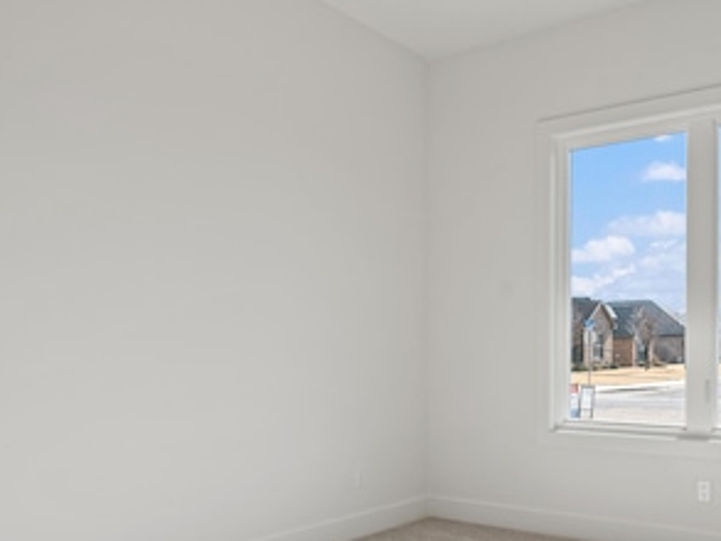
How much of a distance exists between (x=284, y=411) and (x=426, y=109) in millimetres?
2162

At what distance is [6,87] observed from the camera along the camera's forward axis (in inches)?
124

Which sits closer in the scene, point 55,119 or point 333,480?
point 55,119

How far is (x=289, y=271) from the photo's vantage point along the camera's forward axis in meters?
4.11

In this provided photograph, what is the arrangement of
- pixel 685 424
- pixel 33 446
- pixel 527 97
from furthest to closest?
pixel 527 97
pixel 685 424
pixel 33 446

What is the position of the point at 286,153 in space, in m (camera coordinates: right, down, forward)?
(-0.34, -0.57, 4.16)

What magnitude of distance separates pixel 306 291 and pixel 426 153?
1376 millimetres

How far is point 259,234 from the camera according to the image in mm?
3986

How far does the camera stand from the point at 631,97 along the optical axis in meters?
4.14

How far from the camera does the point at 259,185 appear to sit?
4.01 metres

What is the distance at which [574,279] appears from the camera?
4.43 metres

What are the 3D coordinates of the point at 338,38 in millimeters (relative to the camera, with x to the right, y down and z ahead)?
(-85, -1223, 4490)

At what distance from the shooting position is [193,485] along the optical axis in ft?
11.8

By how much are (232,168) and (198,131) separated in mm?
228

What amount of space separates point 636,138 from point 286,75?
1.85 meters

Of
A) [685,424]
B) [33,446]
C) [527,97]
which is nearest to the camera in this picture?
[33,446]

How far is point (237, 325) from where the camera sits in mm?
3847

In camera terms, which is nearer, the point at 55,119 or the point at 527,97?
the point at 55,119

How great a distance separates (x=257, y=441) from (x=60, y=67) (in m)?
1.77

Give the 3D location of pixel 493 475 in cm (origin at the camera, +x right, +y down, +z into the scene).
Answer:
(78, 121, 449)

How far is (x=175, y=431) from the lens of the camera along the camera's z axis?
11.6 ft

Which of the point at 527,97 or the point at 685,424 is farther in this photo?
the point at 527,97

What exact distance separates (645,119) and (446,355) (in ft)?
5.84
